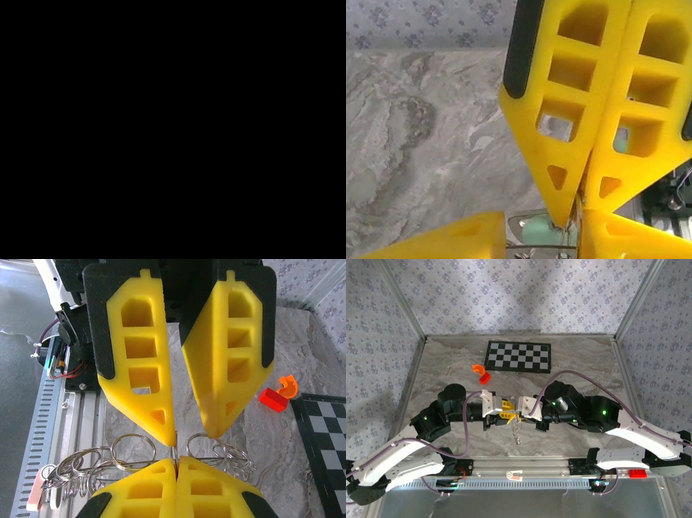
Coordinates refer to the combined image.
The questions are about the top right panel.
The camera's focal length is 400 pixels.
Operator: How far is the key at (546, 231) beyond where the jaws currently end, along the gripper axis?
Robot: about 1.0 cm
